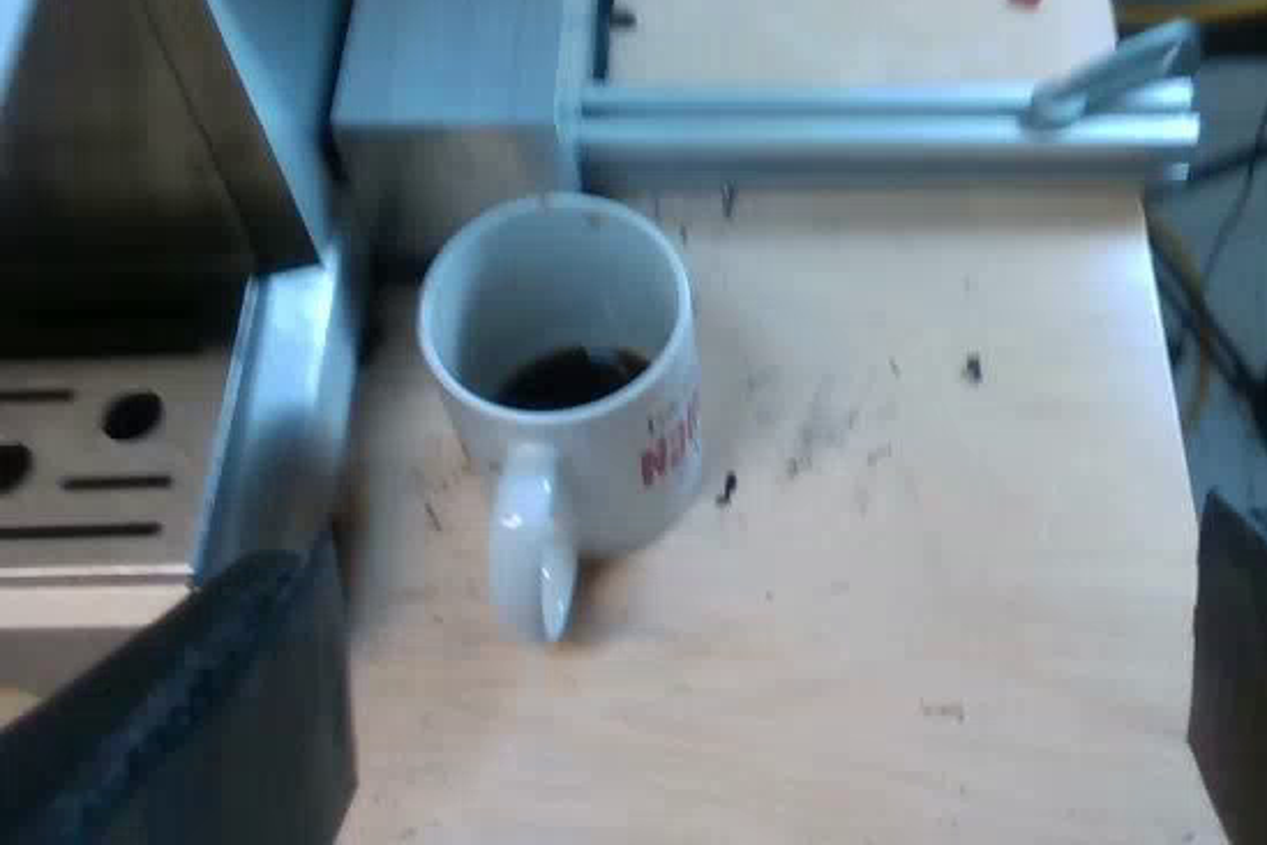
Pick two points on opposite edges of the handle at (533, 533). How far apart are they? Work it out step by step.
Actual size: about 6.2 cm
Edge pixels: (533, 444), (533, 640)
Apparent size = 640 - 444 = 196 px
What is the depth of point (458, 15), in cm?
51.5
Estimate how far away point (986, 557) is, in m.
0.480
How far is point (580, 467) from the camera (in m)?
0.425
